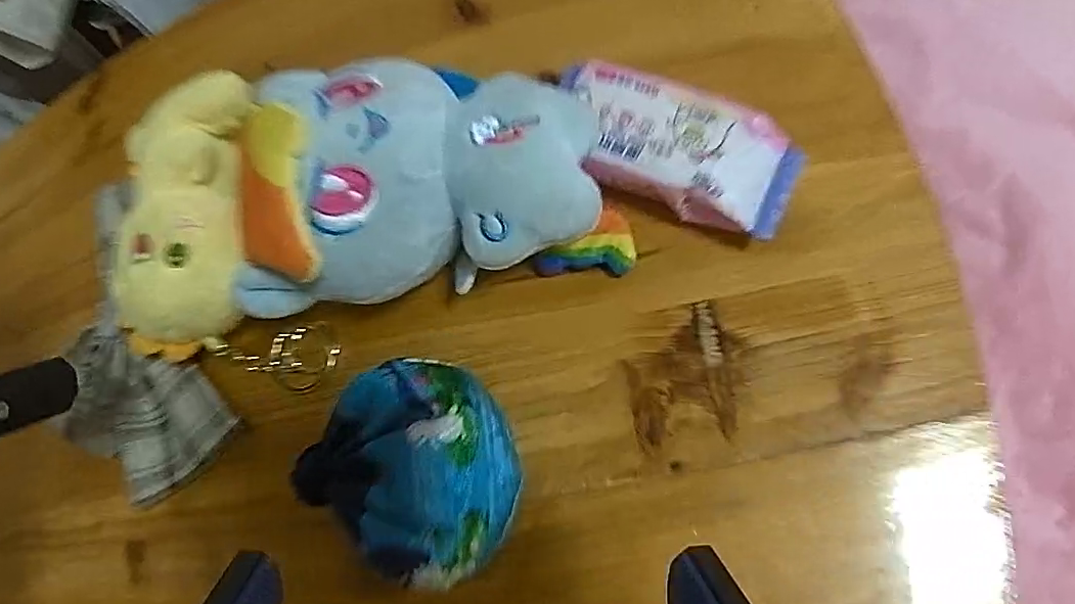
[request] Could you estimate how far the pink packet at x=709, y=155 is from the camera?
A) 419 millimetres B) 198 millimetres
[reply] B) 198 millimetres
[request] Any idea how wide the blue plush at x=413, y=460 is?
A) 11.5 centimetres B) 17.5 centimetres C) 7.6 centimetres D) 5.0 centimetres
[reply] C) 7.6 centimetres
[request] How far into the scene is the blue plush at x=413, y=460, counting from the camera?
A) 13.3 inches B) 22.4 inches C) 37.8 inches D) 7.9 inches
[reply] D) 7.9 inches
